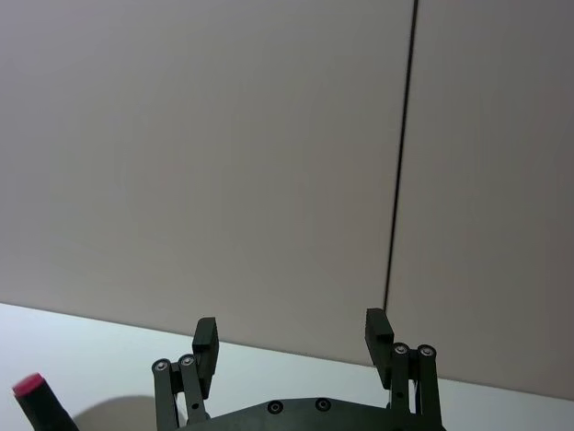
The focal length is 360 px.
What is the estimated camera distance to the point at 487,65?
12.10 inches

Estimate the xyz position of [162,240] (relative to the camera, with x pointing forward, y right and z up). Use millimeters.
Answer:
(452, -156, -32)

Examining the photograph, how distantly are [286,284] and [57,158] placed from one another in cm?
32.7

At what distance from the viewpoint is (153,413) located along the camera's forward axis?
241 millimetres

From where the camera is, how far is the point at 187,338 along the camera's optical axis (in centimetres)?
47.9

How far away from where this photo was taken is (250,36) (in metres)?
0.352

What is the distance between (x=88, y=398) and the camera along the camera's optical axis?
0.381 m

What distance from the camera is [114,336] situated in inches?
18.83

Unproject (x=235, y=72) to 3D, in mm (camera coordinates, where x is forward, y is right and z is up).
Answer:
(366, -52, 145)

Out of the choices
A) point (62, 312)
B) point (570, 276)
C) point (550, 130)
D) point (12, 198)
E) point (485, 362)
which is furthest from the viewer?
point (62, 312)

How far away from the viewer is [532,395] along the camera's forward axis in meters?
0.385

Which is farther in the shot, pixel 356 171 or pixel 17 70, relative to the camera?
pixel 17 70

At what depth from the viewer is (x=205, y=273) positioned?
451mm

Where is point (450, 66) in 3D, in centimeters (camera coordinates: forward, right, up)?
(31.6, 14.2, 13.0)

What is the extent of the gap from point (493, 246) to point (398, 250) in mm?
88

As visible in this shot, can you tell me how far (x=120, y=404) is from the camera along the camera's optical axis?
0.771 ft

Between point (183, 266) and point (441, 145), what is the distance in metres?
0.325

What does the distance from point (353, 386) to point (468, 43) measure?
35.7 cm

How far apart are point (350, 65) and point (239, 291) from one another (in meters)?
0.282

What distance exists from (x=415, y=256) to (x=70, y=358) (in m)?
0.423

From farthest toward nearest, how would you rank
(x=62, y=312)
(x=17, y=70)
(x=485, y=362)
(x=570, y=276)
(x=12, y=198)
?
(x=62, y=312) → (x=12, y=198) → (x=17, y=70) → (x=485, y=362) → (x=570, y=276)

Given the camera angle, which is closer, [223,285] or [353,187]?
[353,187]

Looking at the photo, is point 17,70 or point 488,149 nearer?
point 488,149
